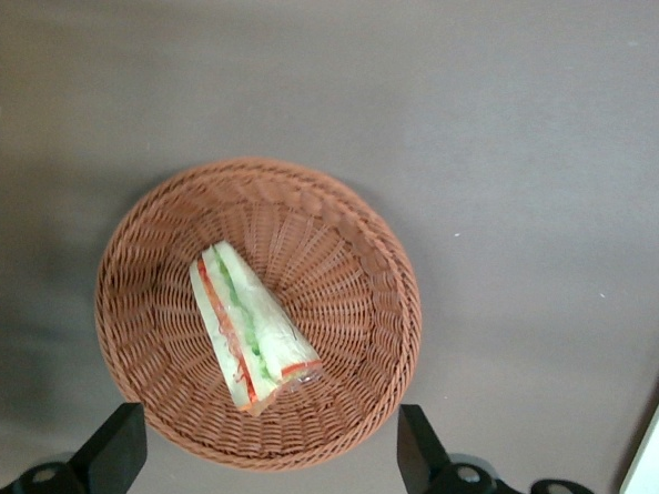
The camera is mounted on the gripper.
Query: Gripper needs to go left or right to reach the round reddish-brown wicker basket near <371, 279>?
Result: Going by the photo, right.
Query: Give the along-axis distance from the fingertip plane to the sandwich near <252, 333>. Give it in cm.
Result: 17.1 centimetres ahead.
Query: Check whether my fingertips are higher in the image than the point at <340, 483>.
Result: Yes.
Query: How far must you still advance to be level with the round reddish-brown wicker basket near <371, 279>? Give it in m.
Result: The round reddish-brown wicker basket near <371, 279> is 0.240 metres ahead.
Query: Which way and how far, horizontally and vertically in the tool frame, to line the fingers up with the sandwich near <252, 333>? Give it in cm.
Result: The sideways and vertical offset from the gripper's axis to the sandwich near <252, 333> is 2.9 centimetres left and 2.4 centimetres down.
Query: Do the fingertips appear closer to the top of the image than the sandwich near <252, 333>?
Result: No.
